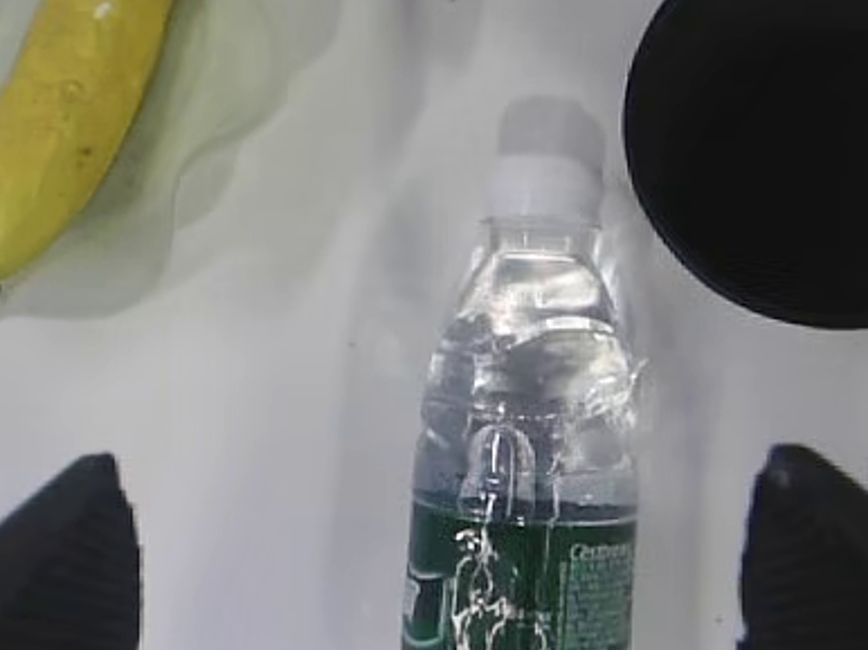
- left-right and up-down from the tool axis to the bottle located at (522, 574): 24 millimeters to the right, 111 millimeters down
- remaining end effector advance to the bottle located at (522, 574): 113 millimeters
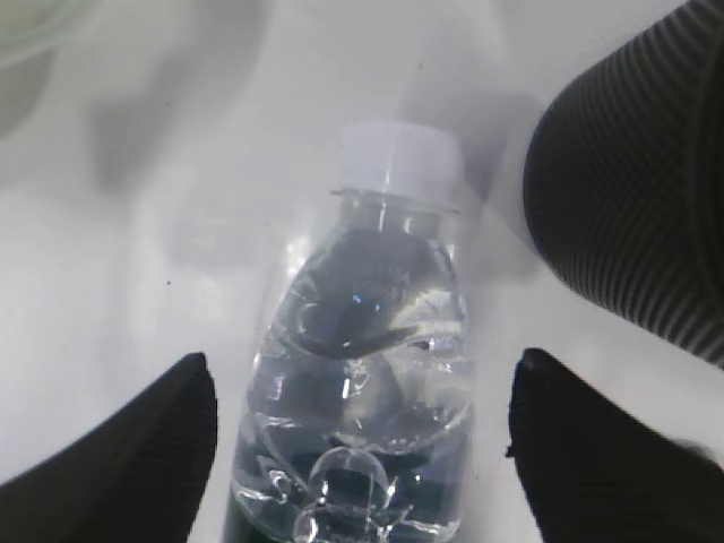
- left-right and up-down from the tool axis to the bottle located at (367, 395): 2 millimeters to the right, 6 millimeters down
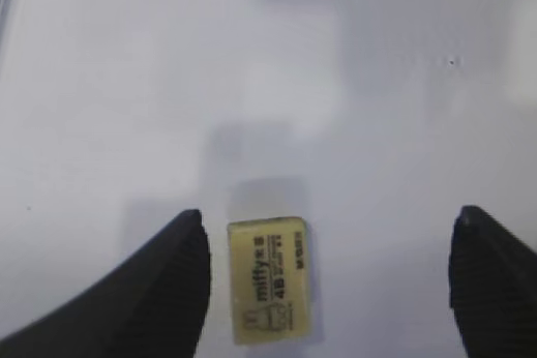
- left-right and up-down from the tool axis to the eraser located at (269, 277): 16 millimeters to the left, 27 millimeters down
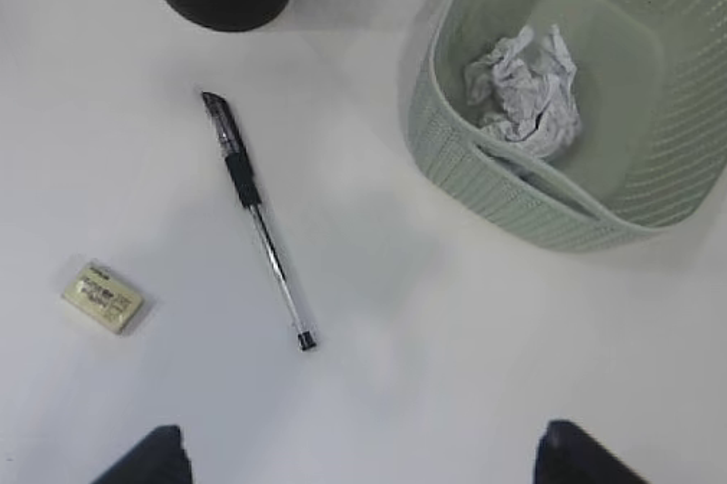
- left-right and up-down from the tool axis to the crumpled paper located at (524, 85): 95 millimeters to the right, 18 millimeters up
